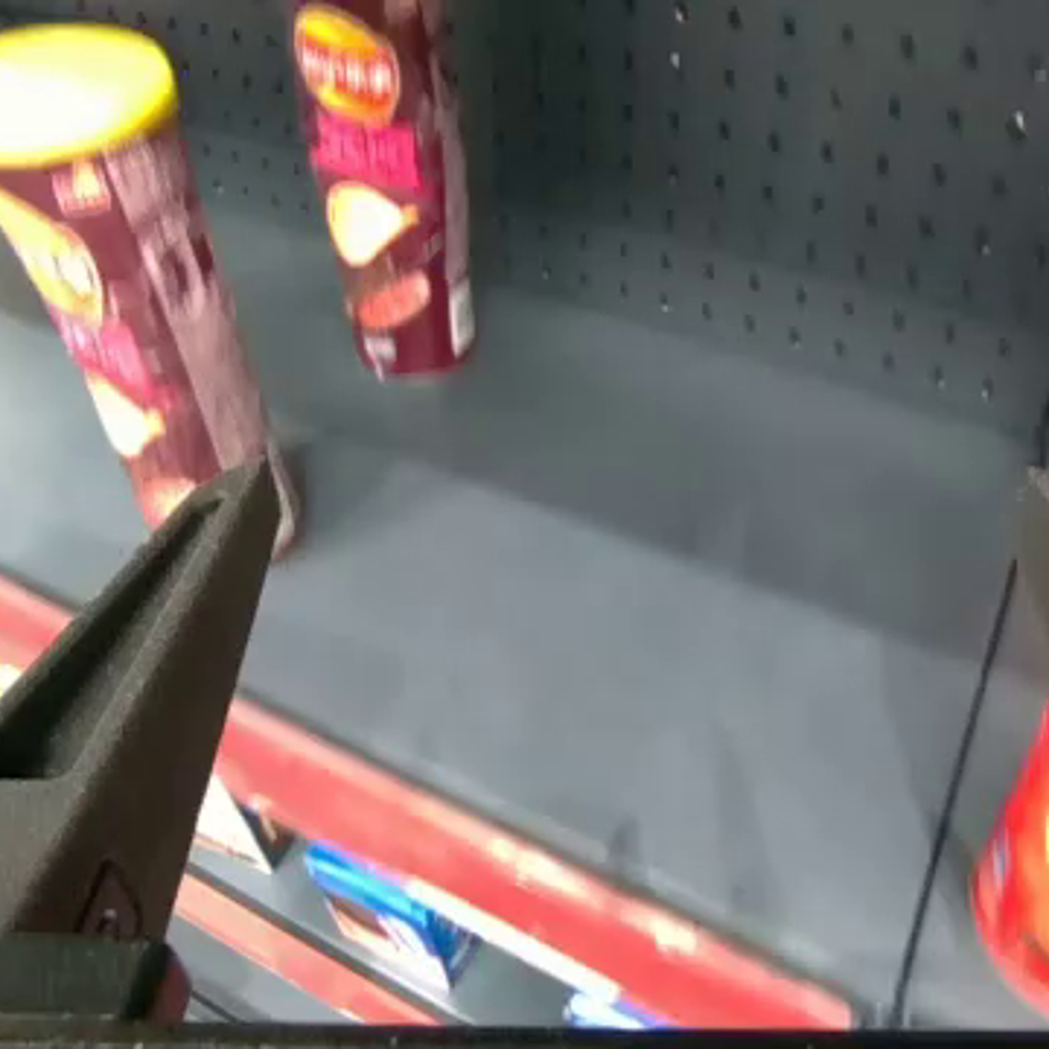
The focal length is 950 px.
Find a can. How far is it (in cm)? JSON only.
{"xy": [383, 97], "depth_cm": 37.6}
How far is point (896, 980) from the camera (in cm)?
31.8
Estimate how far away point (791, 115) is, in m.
0.417
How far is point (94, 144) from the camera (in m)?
0.248
